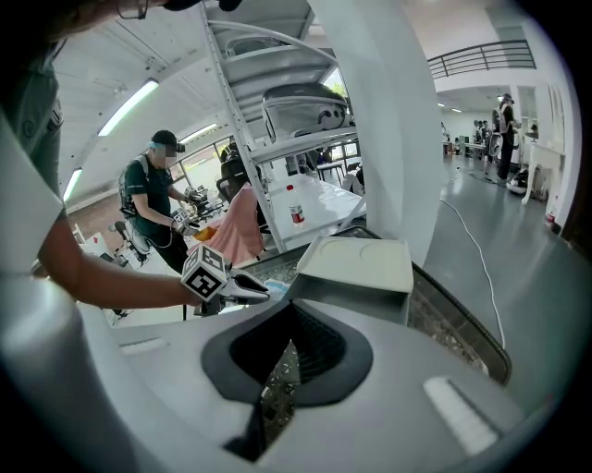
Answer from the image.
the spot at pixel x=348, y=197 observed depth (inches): 35.1
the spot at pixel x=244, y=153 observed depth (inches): 17.9
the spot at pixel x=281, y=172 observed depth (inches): 144.9
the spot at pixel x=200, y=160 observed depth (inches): 147.4
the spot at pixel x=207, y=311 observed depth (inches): 10.5
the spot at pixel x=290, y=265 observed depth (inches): 18.4
